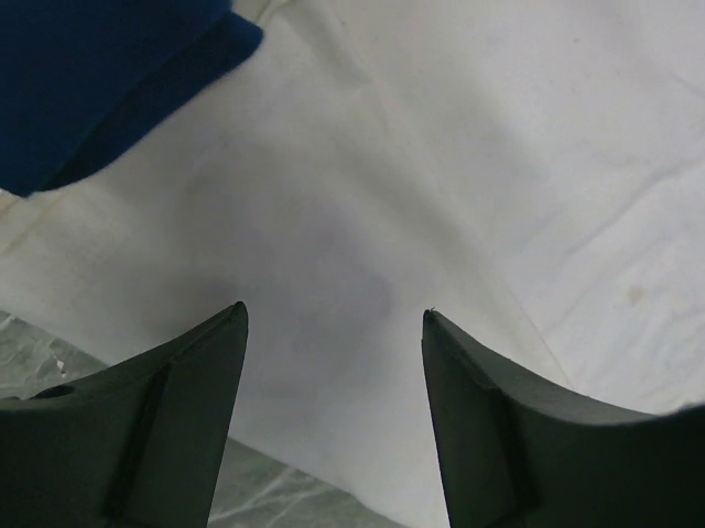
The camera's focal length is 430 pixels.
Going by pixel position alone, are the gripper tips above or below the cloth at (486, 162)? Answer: below
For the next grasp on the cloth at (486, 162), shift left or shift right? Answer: right
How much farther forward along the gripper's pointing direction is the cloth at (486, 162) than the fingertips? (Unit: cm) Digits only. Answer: 7.4
